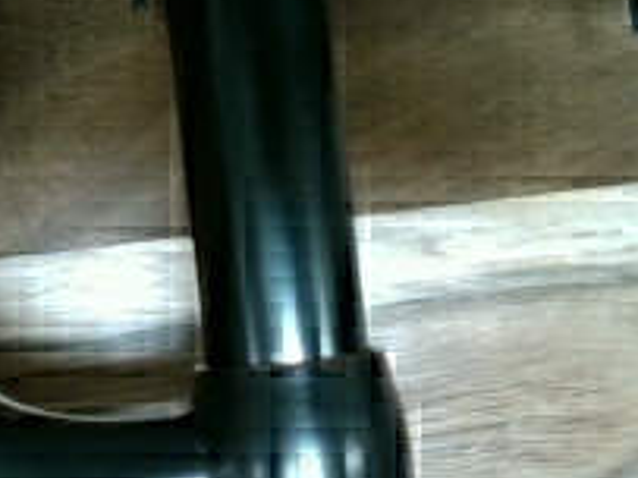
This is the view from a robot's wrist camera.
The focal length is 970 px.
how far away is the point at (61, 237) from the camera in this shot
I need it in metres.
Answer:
0.184 metres
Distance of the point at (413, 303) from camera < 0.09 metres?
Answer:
nope
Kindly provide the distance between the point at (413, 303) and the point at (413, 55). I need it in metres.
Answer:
0.049 metres
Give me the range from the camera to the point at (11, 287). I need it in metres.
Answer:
0.182 metres
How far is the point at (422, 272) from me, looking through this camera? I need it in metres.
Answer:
0.194 metres
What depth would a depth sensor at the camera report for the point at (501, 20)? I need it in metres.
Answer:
0.198 metres
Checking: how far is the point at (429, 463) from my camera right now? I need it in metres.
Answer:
0.195 metres
